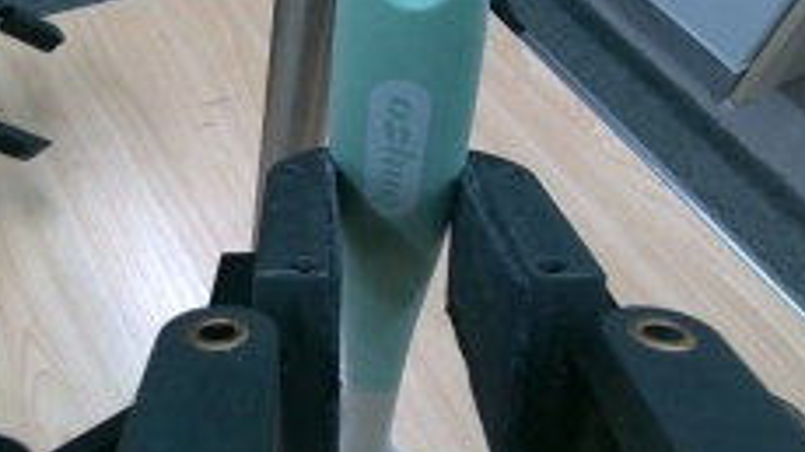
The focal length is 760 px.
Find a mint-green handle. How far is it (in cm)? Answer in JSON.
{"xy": [414, 8], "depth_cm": 8.6}
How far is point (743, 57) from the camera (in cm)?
152.8
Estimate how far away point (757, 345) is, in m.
0.512
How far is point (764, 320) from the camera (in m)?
0.525
